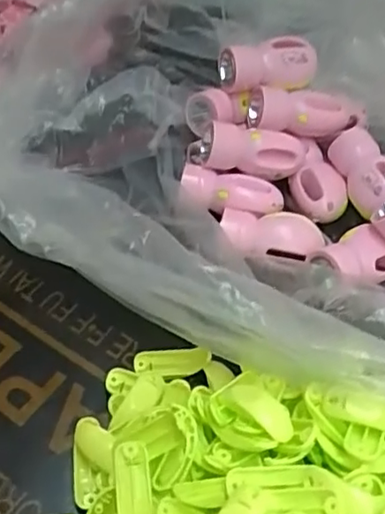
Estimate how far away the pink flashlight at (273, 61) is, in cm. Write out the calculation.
Opposite edges: (218, 66), (317, 61)
True span ~ 6.6 cm
Apparent span = sqrt((317 - 218)**2 + (66 - 61)**2) = 99 px
Focal length ~ 620 px
Distance from the camera = focal length * true span / apparent span = 620 * 6.6 / 99 = 41.3 cm
